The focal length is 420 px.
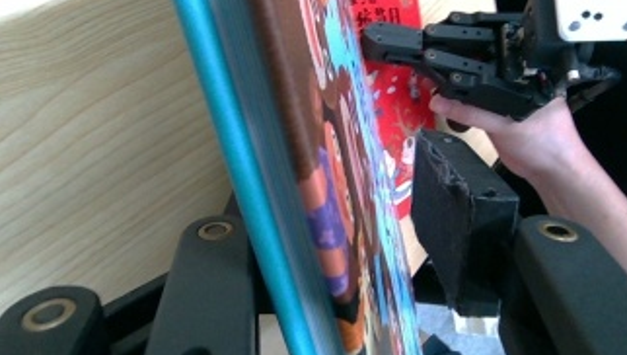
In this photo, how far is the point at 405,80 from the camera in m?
0.334

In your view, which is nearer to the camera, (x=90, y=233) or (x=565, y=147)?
(x=90, y=233)

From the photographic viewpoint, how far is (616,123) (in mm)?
1086

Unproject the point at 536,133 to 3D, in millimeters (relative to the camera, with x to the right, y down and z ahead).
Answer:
(165, -33, 310)

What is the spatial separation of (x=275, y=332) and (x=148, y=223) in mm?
110

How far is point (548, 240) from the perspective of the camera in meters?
0.070

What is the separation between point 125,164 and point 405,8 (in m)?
0.248

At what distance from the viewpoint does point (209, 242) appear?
74 millimetres

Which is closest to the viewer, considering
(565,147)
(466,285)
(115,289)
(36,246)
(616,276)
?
(616,276)

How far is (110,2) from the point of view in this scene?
0.185 meters

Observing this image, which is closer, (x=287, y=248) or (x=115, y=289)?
(x=287, y=248)

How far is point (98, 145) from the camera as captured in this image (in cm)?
18.6

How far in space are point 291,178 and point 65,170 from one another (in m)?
0.154

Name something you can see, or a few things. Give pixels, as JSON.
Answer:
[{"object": "blue book", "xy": [333, 119]}]

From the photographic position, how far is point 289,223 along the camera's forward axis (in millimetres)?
63

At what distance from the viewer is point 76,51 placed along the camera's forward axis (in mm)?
177

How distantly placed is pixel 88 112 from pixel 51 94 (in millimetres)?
15

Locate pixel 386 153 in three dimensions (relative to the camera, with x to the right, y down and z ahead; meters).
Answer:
(0.056, -0.019, 0.322)
